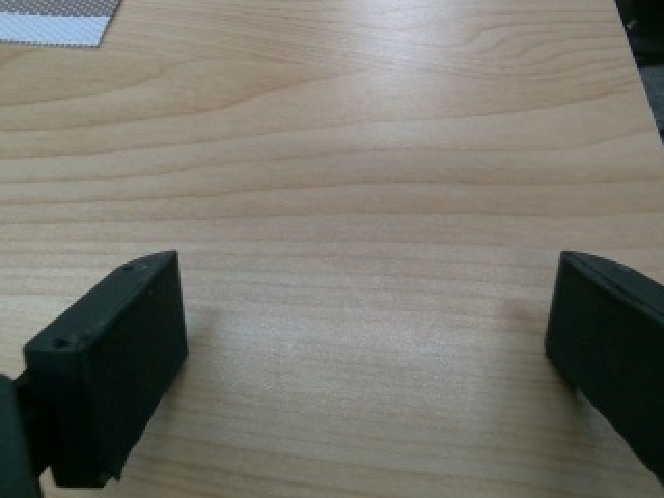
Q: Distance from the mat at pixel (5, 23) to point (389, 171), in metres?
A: About 0.14 m.
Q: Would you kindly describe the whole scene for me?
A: The photo looks down at a light wood-grain surface, with two dark gripper fingers reaching in from the lower left and lower right. A piece of grey and white textured material is partly visible in the top left corner. The edge of the surface can be seen on the right, with a dark area beyond it.
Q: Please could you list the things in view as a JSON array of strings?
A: ["light wood-grain surface", "left dark gripper finger", "right dark gripper finger", "grey and white textured material"]
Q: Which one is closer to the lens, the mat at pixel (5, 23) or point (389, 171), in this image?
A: Point (389, 171).
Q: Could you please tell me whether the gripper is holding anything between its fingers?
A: No, there is nothing between the gripper's fingers.
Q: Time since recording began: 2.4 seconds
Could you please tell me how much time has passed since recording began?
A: It has been 2.4 seconds since recording began.
